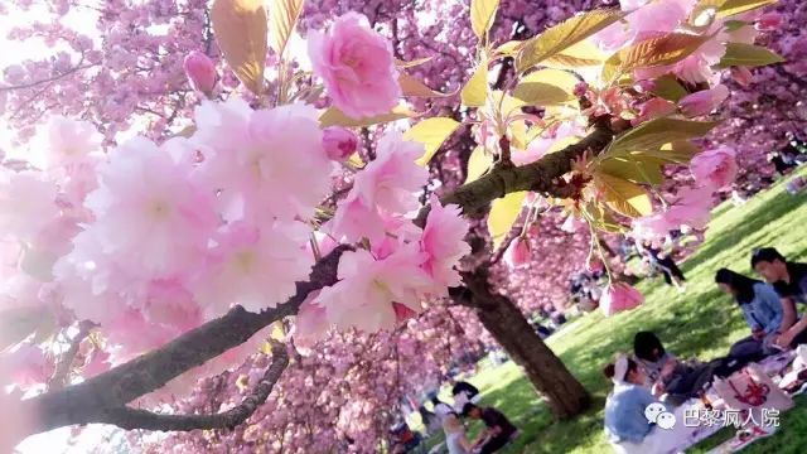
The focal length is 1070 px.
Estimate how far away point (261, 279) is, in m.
0.42
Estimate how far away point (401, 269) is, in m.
0.44
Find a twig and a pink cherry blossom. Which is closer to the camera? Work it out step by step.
Twig: at (202, 421), depth ≈ 45.7 cm
Pink cherry blossom: at (150, 211), depth ≈ 41.3 cm
Comparison: 41.3 < 45.7
Closer to the camera: pink cherry blossom
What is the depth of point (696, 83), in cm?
52.9
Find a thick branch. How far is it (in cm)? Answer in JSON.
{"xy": [170, 357], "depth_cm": 42.4}
